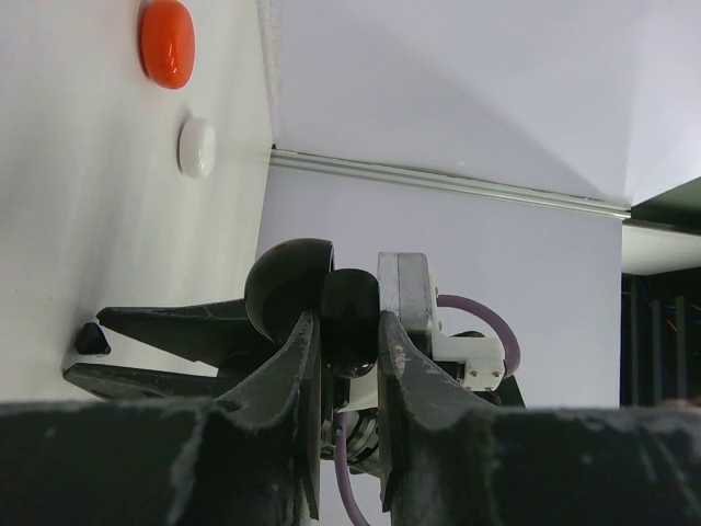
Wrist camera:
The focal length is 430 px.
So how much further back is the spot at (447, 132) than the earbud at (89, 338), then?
64.0 cm
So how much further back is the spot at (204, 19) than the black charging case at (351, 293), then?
21.6 cm
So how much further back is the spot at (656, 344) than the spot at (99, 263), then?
195.5 cm
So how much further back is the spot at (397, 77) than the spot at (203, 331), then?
47.5 cm
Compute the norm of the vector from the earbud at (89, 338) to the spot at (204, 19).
27.5 cm
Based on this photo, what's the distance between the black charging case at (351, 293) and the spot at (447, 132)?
78.7 cm
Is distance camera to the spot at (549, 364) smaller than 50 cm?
no
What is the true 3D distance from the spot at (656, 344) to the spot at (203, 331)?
256.8 cm
